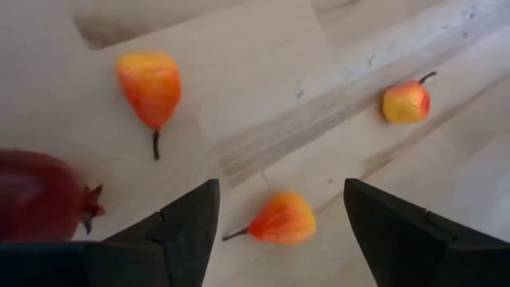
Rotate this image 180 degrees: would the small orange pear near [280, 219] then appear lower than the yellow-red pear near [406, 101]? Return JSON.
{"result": "no"}
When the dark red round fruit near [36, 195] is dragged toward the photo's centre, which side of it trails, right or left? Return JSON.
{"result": "left"}
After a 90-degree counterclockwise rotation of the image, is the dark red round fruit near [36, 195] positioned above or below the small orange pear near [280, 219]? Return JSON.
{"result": "below"}
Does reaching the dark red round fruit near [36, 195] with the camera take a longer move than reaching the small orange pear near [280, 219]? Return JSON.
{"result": "no"}
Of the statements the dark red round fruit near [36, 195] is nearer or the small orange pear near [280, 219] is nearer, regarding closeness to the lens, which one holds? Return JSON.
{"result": "the dark red round fruit is nearer"}
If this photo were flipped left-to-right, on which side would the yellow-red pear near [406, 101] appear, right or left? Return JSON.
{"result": "left"}
